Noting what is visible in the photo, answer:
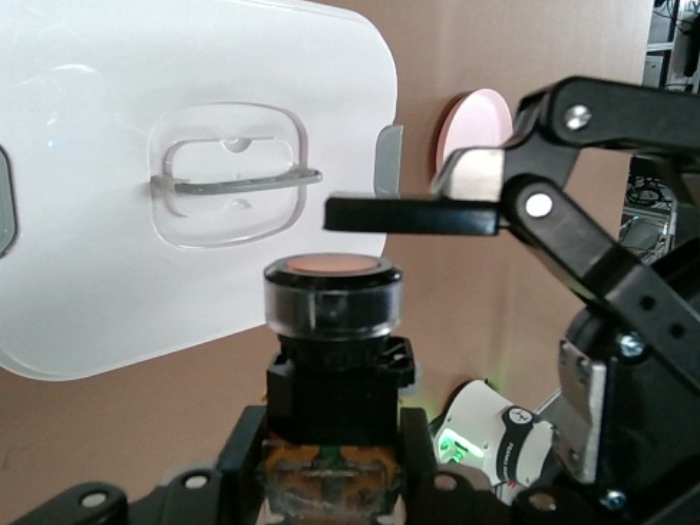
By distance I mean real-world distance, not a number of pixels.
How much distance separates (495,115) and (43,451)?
712 millimetres

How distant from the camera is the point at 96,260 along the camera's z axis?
33.1cm

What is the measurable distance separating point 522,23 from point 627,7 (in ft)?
1.379

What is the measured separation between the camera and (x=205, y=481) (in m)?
0.120

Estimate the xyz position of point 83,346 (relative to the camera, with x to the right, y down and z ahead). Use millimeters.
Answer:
(-159, 50, 339)

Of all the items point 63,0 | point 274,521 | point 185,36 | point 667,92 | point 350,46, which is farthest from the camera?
point 350,46

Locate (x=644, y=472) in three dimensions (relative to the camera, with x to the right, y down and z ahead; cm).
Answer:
(6.6, 4.7, 12.4)

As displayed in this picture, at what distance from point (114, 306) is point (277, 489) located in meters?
0.245

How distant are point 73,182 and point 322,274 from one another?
9.18 inches

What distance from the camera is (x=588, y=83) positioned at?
0.121m

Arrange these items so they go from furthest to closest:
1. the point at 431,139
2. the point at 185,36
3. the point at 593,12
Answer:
1. the point at 593,12
2. the point at 431,139
3. the point at 185,36

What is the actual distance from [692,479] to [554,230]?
0.062m

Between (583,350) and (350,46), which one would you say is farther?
(350,46)

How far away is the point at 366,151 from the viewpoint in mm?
462

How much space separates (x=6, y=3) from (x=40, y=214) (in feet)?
0.344

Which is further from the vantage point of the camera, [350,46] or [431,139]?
[431,139]

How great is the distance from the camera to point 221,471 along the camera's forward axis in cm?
12.5

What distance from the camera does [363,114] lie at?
449 millimetres

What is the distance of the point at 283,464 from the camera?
137 millimetres

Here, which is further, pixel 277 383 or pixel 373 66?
pixel 373 66

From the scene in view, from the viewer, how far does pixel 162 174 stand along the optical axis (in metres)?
0.346

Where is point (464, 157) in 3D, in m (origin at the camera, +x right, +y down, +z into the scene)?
(0.028, -0.026, 0.137)

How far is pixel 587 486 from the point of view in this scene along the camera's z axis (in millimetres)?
129
